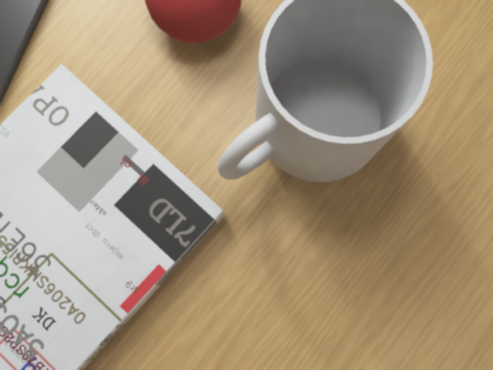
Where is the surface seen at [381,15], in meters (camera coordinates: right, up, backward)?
(0.071, 0.089, -0.319)

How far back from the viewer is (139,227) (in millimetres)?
368

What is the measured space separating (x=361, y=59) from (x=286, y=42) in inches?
2.24

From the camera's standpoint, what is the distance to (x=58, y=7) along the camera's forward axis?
1.355 ft

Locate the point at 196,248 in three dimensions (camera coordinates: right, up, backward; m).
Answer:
(-0.032, -0.040, -0.386)

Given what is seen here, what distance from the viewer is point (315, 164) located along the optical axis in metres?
0.342

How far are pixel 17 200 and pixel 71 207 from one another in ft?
0.110

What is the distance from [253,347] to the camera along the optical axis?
37.6 centimetres

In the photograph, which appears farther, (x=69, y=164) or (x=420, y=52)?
(x=69, y=164)

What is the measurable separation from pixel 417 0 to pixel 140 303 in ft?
0.887

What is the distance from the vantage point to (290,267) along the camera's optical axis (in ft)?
1.259

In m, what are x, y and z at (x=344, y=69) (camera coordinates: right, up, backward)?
(0.065, 0.076, -0.401)

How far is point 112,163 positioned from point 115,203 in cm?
2.5

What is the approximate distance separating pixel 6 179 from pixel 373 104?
0.777 ft

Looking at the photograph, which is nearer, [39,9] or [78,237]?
[78,237]

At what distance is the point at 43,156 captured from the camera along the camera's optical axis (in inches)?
14.79

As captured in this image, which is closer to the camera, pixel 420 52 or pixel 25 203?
pixel 420 52

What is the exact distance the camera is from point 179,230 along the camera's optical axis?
0.368 meters

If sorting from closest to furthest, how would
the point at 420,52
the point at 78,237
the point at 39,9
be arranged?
the point at 420,52, the point at 78,237, the point at 39,9

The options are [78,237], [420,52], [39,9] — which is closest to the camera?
[420,52]

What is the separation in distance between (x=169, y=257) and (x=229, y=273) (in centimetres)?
4.2

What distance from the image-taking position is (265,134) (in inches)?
11.96

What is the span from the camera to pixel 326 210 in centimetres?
39.0
